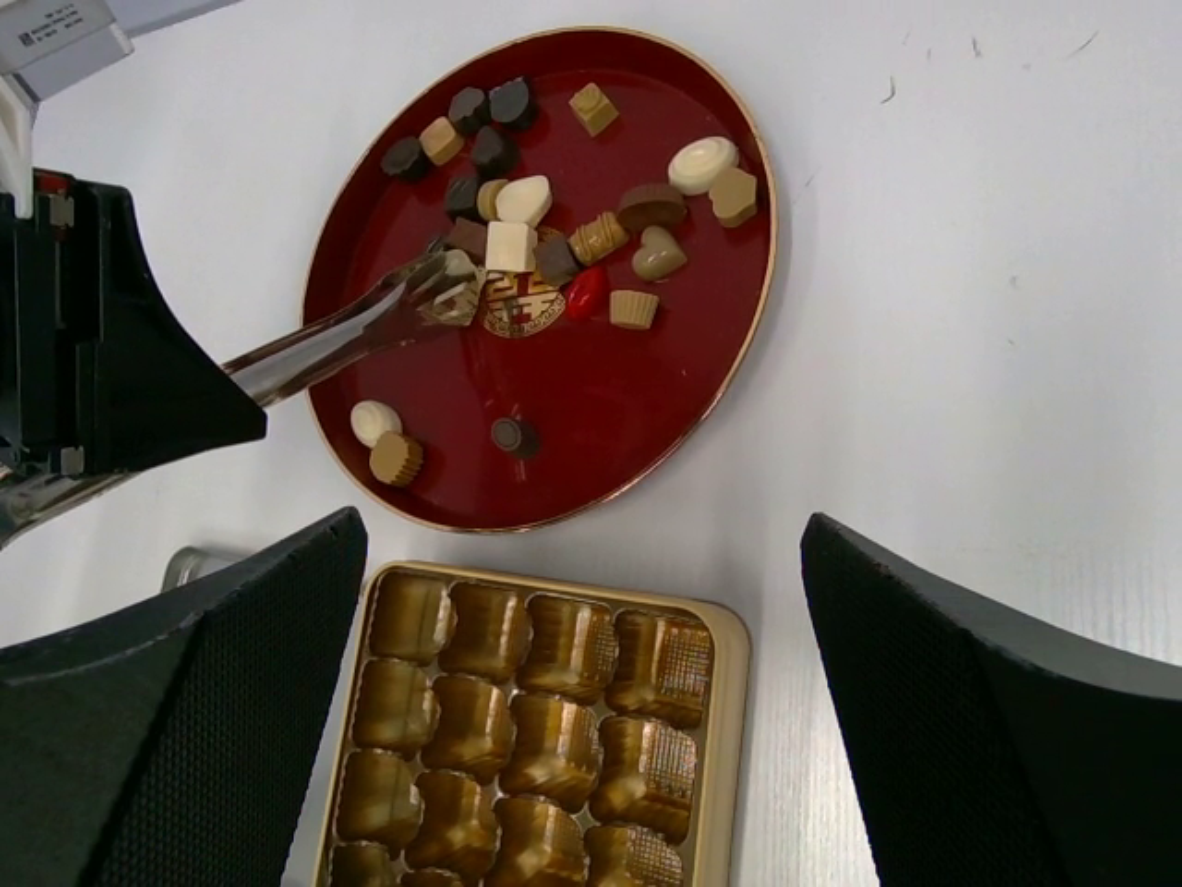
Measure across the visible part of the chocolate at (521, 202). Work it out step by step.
Real size ≈ 3.3 cm
Edge pixels: (495, 202), (551, 202)
Size in the image = 551 − 495 = 56 px
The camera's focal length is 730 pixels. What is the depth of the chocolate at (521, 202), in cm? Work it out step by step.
Distance = focal length × real size ÷ size in the image = 730 × 3.3 ÷ 56 = 43.0 cm
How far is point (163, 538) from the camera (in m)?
0.51
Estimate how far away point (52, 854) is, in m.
0.07
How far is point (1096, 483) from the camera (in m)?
0.29
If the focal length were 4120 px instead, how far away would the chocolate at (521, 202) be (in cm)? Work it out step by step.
Distance = focal length × real size ÷ size in the image = 4120 × 3.3 ÷ 56 = 242.8 cm
